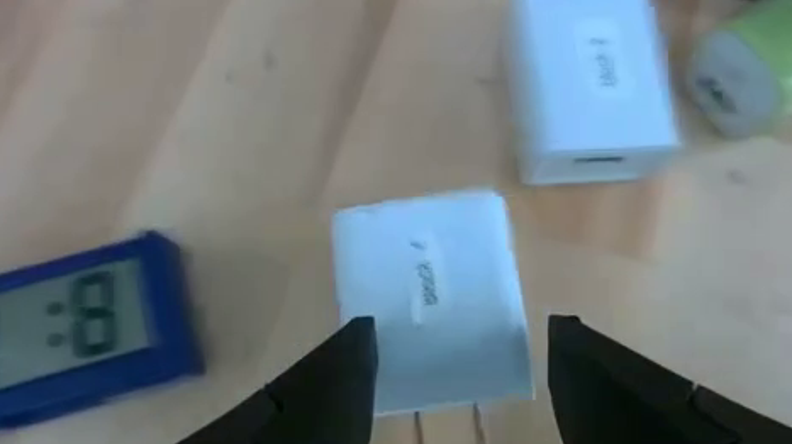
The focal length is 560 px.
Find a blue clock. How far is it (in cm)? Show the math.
Location: (26, 343)
Edges: (16, 272), (54, 416)
Size in the image = √((54 - 16)² + (416 - 272)²) = 149 px
Real size ≈ 3.5 cm
Depth = focal length × real size / size in the image = 560 × 3.5 / 149 = 13.2 cm
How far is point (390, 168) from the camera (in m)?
0.149
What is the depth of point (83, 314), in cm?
12.7
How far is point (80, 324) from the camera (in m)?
0.126
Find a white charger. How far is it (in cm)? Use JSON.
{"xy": [587, 70], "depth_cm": 13.1}
